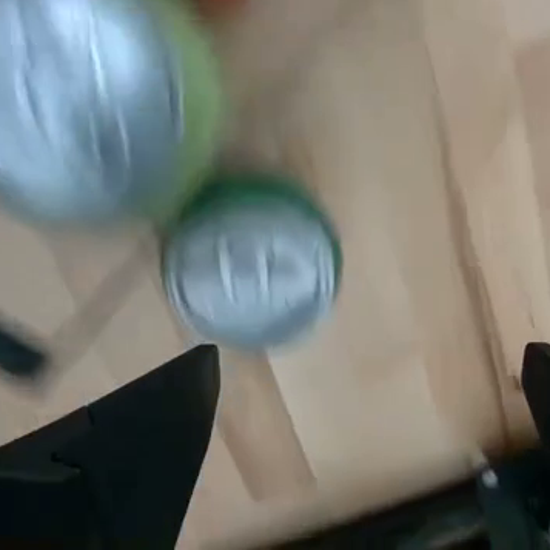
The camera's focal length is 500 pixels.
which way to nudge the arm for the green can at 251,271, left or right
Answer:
left
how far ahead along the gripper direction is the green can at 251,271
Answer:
about 5.5cm
